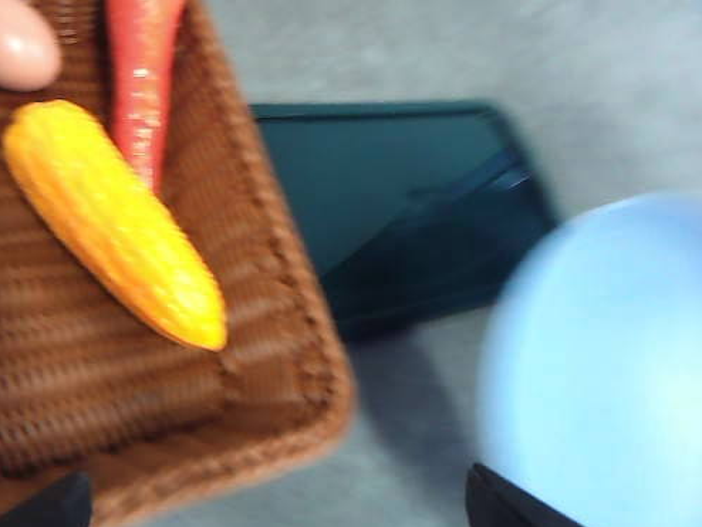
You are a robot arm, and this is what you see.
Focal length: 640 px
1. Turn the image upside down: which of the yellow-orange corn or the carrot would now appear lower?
The carrot
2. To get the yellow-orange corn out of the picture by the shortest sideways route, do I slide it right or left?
Left
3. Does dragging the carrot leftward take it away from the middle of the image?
Yes
